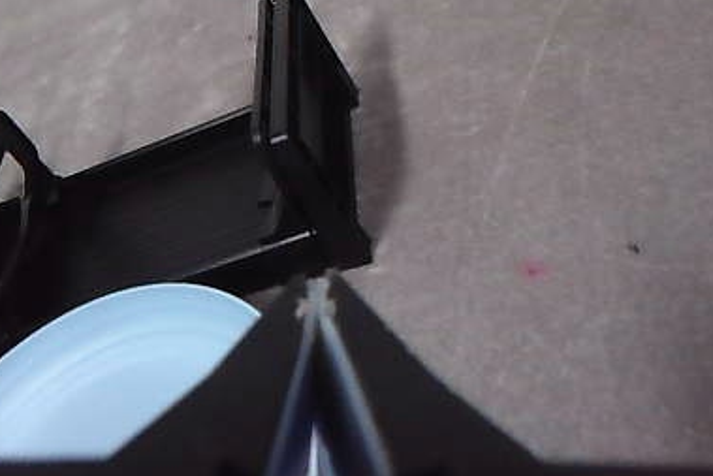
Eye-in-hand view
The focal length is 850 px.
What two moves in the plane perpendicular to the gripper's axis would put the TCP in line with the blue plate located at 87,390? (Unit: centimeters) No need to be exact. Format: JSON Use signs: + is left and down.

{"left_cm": 10, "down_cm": 17}

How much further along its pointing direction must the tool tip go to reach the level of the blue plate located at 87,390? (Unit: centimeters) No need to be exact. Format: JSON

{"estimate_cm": 20}

